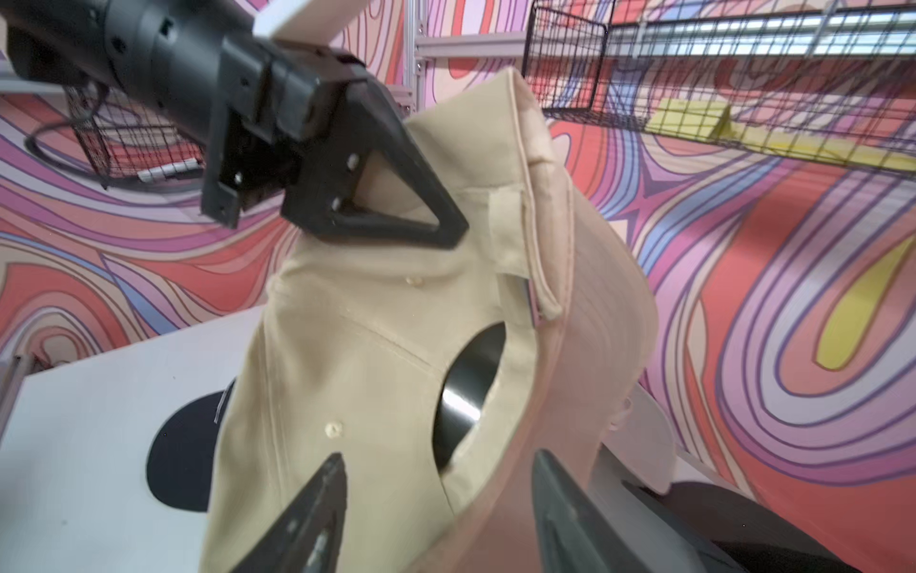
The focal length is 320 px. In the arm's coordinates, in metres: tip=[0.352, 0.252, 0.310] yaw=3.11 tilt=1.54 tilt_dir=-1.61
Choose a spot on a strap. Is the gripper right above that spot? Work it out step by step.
Strap: pixel (510, 231)
Going straight down, the gripper lands at: (431, 555)
Error right in the image ≈ 0.020 m
Error up in the image ≈ 0.057 m
Image right, in the arm's axes = (cos(yaw), sin(yaw)) = (cos(3.11), sin(3.11)) = (-1.000, 0.032)
Image up, in the arm's axes = (-sin(yaw), cos(yaw)) = (-0.032, -1.000)
Move = error right · image right + error up · image up = 0.020 · (-1.000, 0.032) + 0.057 · (-0.032, -1.000) = (-0.022, -0.056) m
Target = tip + move = (0.352, 0.252) + (-0.022, -0.056) = (0.330, 0.196) m
Length of the move = √((-0.022)² + (-0.056)²) = 0.060 m
Lined up (within 0.02 m)? 0.060 ≥ 0.02, so no
